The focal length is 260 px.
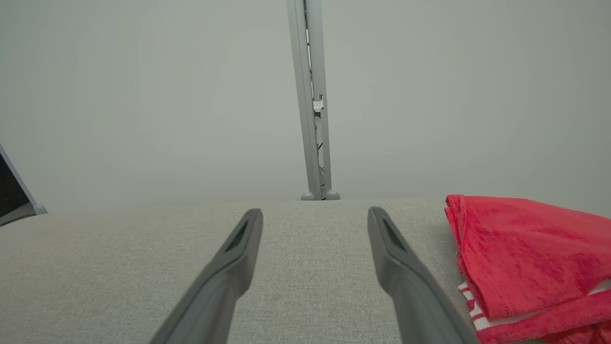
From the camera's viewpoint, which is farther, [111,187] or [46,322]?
[111,187]

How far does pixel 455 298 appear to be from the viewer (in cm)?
23.4

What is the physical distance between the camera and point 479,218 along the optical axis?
0.890ft

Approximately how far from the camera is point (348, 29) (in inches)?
23.79

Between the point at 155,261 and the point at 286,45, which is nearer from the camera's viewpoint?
the point at 155,261

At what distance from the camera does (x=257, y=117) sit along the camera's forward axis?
70.0cm

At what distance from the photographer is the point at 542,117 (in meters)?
0.604

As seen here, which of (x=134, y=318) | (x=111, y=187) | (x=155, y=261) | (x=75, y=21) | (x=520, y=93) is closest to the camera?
(x=134, y=318)

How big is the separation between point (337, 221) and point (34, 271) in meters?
0.423

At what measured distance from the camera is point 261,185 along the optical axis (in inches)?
30.50

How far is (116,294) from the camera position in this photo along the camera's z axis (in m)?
0.278

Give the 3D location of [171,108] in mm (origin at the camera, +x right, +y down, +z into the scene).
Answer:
(-364, -170, 722)

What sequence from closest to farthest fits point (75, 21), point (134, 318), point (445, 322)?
1. point (445, 322)
2. point (134, 318)
3. point (75, 21)

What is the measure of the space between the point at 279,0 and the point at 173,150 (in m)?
0.484

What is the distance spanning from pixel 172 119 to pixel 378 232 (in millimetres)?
769

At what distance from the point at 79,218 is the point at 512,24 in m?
0.970

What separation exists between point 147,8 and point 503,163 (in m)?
0.956

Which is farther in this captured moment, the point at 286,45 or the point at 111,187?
the point at 111,187

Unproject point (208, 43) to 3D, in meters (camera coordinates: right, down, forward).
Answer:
(-0.234, -0.308, 0.649)

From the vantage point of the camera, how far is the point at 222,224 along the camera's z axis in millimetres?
401

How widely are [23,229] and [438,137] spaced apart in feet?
3.043

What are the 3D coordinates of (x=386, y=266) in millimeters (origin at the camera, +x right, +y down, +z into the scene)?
(26, 31, 82)

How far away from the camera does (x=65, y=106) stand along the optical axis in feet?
2.493
